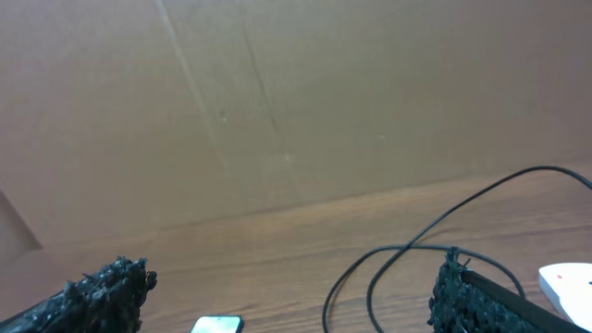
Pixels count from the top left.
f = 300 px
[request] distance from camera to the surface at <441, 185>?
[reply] 55.7 cm
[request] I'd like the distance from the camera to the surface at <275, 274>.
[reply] 48.3 cm
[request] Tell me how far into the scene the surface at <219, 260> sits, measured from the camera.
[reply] 56.4 cm
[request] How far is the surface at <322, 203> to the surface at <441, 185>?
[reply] 23.2 cm
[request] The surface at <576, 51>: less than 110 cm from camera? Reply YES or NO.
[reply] YES
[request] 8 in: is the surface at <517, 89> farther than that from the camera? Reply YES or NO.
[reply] YES
